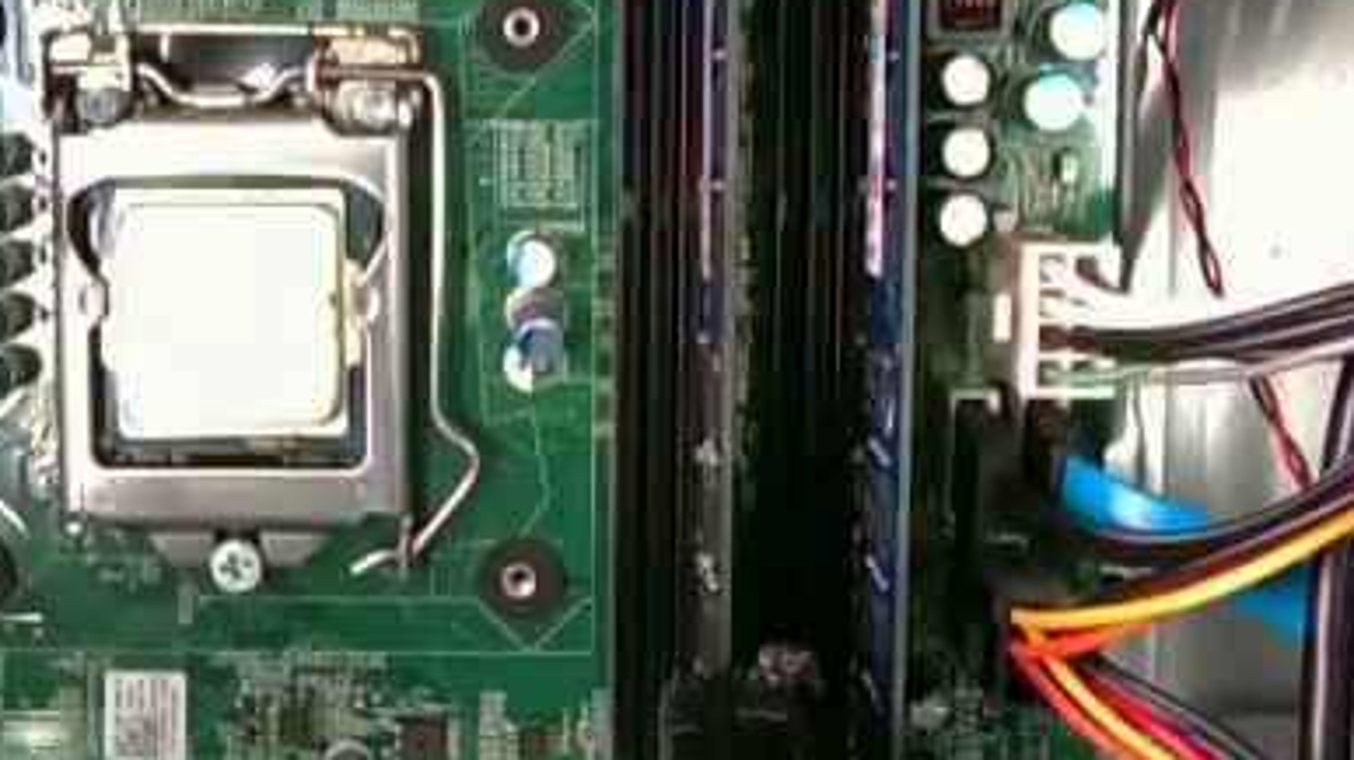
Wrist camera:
distance from camera to the CPU socket at pixel column 232, row 183: 18cm
the CPU socket at pixel column 232, row 183 width: 5cm
the CPU socket at pixel column 232, row 183 length: 7cm
